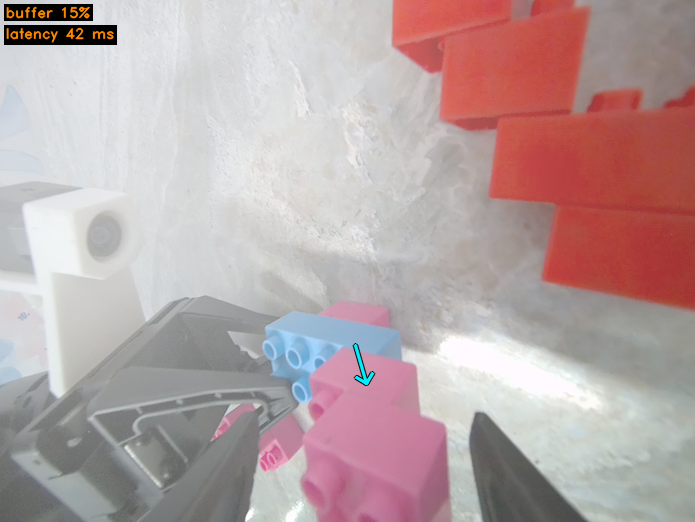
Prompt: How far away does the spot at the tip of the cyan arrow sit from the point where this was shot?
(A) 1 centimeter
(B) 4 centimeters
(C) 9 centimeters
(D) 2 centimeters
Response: C

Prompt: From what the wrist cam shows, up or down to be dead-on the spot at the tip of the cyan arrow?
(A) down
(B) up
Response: B

